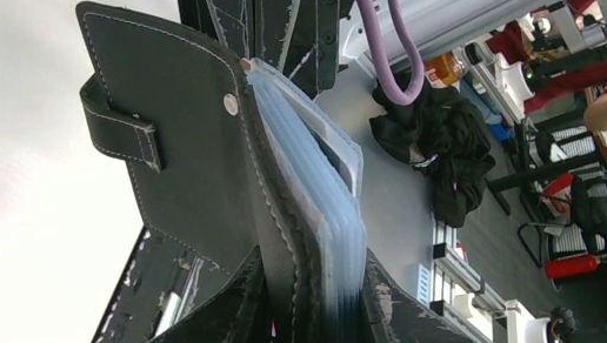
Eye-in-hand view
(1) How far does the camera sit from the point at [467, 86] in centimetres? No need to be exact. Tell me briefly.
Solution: Somewhere near 150 centimeters.
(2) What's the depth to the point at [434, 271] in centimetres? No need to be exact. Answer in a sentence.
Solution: It's about 87 centimeters away.
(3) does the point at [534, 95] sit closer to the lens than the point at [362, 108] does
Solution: No.
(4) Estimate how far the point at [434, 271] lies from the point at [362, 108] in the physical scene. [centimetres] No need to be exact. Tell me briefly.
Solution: Just about 31 centimeters.
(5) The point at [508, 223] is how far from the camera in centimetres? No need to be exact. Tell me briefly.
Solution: Roughly 377 centimeters from the viewpoint.
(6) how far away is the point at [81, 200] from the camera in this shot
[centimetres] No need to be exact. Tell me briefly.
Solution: Roughly 45 centimeters.
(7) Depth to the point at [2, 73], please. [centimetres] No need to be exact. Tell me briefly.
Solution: Looks like 43 centimeters.
